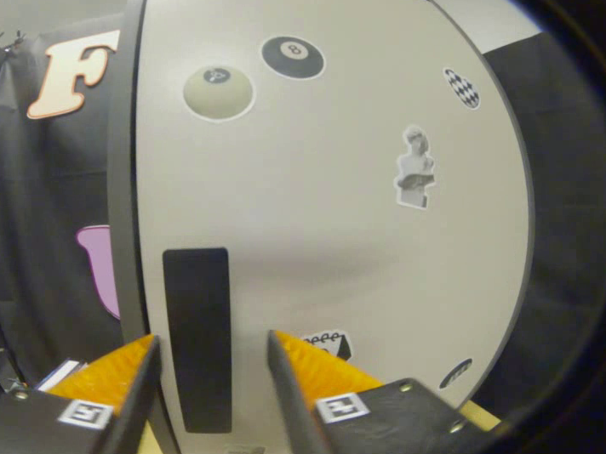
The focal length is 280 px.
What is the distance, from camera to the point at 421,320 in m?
0.180

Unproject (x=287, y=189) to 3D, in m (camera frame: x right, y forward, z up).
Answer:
(-0.008, 0.144, 0.022)

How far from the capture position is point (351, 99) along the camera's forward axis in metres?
0.155

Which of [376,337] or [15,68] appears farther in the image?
[15,68]

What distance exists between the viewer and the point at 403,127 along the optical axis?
16.7 centimetres

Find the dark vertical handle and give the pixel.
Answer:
(197,338)

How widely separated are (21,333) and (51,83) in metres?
0.904

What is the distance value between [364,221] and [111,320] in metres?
0.727

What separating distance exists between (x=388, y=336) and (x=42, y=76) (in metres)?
1.040

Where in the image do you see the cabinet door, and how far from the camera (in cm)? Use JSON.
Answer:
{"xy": [336, 232], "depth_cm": 15.3}

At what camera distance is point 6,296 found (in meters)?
0.431

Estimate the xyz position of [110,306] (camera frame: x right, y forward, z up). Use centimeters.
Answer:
(-47.4, 55.9, -24.3)

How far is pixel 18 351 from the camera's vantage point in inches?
16.96

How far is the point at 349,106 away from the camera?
0.508 ft

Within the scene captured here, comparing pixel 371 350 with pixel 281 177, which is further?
pixel 371 350

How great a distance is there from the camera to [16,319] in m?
0.444

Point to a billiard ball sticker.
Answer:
(293, 58)

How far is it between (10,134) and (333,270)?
0.930 metres

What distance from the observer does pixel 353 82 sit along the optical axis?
156 mm
